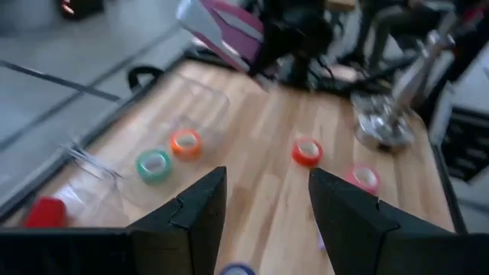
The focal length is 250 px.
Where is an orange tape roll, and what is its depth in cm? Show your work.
Position in the image: (306, 149)
Opposite edges: (293, 145), (320, 159)
Size in the image = √((320 - 293)² + (159 - 145)²) = 30 px
Actual size ≈ 6.3 cm
Depth = focal length × actual size / size in the image = 250 × 6.3 / 30 = 52.5 cm
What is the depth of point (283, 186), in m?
0.484
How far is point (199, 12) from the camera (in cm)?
29.6
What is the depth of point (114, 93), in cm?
208.0
